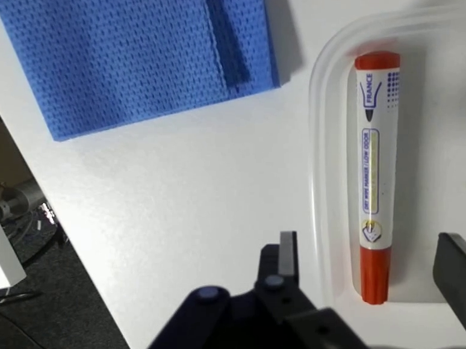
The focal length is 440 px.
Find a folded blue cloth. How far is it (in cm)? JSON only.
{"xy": [136, 55], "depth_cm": 22.4}
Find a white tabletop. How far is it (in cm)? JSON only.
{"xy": [208, 189], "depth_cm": 25.6}
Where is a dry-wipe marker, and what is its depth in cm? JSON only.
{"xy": [377, 163], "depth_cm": 21.7}
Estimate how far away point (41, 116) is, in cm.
25.2
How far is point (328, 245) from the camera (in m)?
0.260
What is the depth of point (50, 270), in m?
1.322
